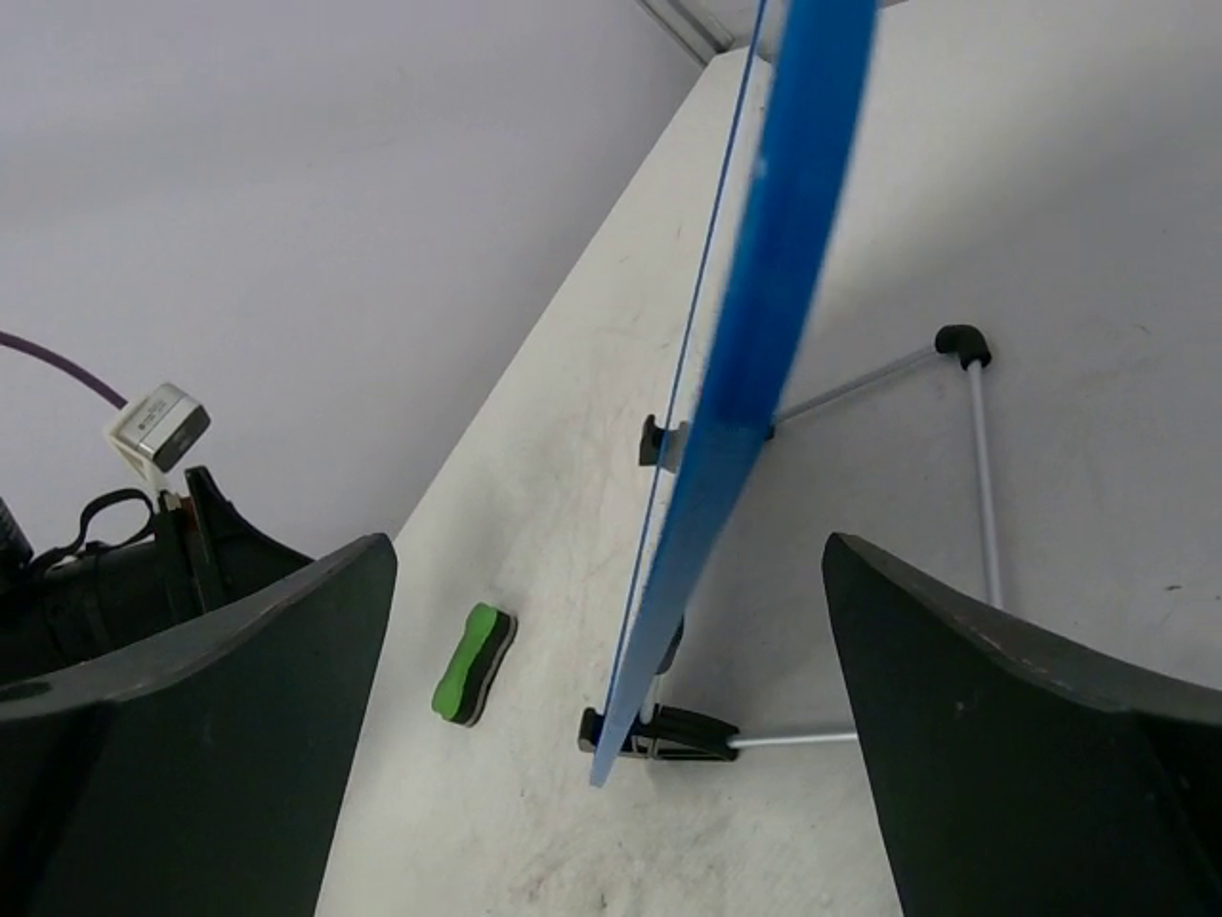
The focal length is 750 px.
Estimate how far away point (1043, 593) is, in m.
0.22
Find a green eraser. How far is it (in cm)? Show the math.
Position in the image: (461, 696)
Edge pixels: (449, 721), (499, 610)
Size in the image = sqrt((499 - 449)**2 + (721 - 610)**2) = 122 px
Physical size ~ 7.1 cm
Depth = focal length * physical size / size in the image = 750 * 7.1 / 122 = 43.6 cm
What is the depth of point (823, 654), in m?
0.27
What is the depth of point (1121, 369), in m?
0.23
